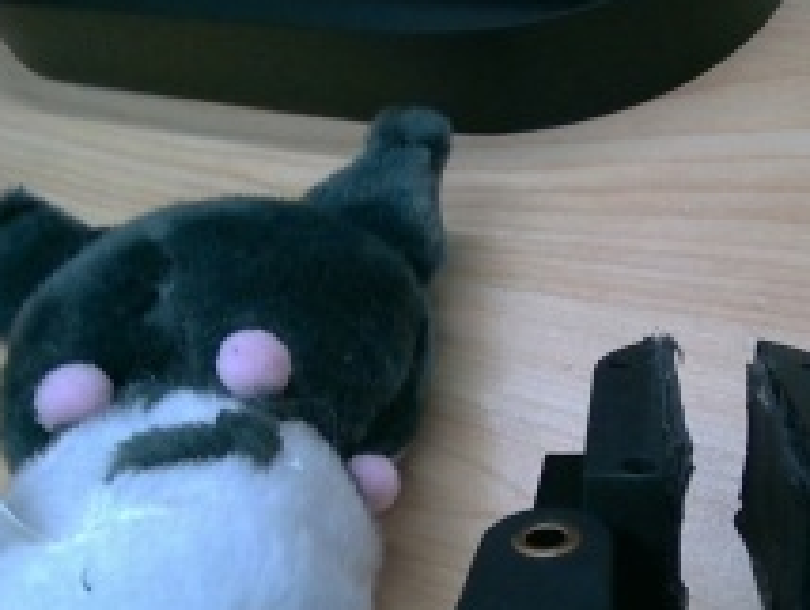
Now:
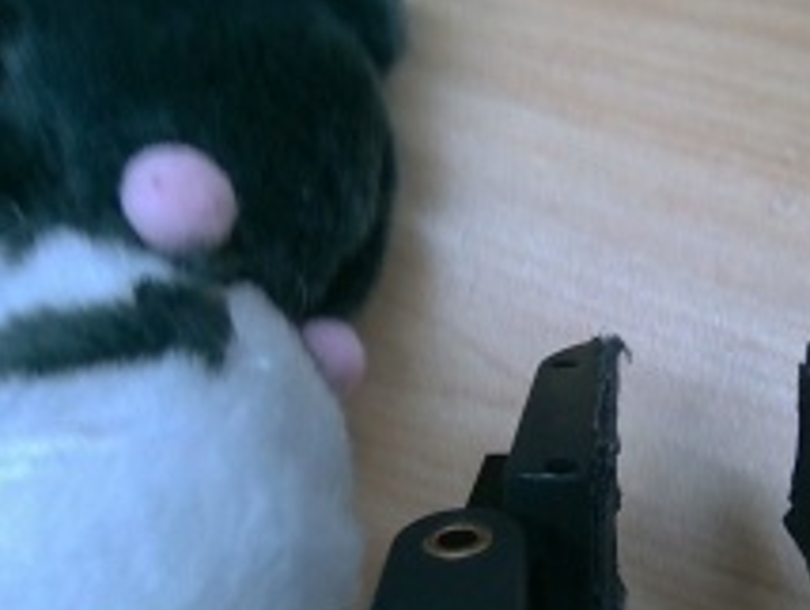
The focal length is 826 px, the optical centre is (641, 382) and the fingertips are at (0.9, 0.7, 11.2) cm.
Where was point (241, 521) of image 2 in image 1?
[263, 563]
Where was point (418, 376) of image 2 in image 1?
[453, 505]
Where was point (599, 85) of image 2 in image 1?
[606, 271]
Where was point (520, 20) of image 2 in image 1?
[546, 234]
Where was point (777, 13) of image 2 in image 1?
[751, 197]
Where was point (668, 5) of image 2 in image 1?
[661, 205]
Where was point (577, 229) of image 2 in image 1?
[585, 380]
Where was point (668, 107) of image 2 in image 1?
[660, 280]
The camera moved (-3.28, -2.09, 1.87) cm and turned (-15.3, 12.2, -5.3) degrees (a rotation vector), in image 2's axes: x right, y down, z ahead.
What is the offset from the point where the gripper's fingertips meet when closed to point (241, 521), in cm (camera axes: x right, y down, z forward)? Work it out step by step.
Match in image 1: (263, 563)
Lens distortion: small
Without the rotation = (263, 563) rotated by (15.3, -12.2, 5.3) degrees = (26, 300)
Shift in y = 300 - 521 = -221 px
Pixels from centre = 300 - 382 = -82 px
Depth = (focal length × move down - pixels from centre × move ahead) / shift = (826 × (-2.09) - (-82) × 1.87) / (-221) = (-1726.34 - (-153.34)) / (-221) = -1573 / (-221) = 7.1 cm
Right of the camera = (x - centre x) × depth / focal length = (241 - 641) × 7.1 / 826 = -3.4 cm
Down from the camera = (y - centre y) × depth / focal length = (521 - 382) × 7.1 / 826 = 1.2 cm
From the fingertips = (right, down, depth) - fingertips = (-3.4, 1.2, 7.1) - (0.9, 0.7, 11.2) = (-4.3, 0.5, -4.1) cm
If I closed now, would that point be between the fingertips? maybe
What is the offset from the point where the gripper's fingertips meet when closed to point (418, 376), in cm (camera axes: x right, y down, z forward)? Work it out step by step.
Match in image 1: (453, 505)
Lens distortion: small
Without the rotation = (453, 505) rotated by (15.3, -12.2, 5.3) degrees = (254, 255)
Shift in x = 254 - 418 = -164 px
Pixels from centre = 254 - 641 = -387 px
Depth = (focal length × move right - pixels from centre × move ahead) / shift = (826 × (-3.28) - (-387) × 1.87) / (-164) = (-2709.28 - (-723.69)) / (-164) = -1985.59 / (-164) = 12.1 cm
Right of the camera = (x - centre x) × depth / focal length = (418 - 641) × 12.1 / 826 = -3.3 cm
Down from the camera = (y - centre y) × depth / focal length = (376 - 382) × 12.1 / 826 = -0.1 cm
From the fingertips = (right, down, depth) - fingertips = (-3.3, -0.1, 12.1) - (0.9, 0.7, 11.2) = (-4.2, -0.8, 0.9) cm
If I closed now, would that point be between the fingertips? maybe
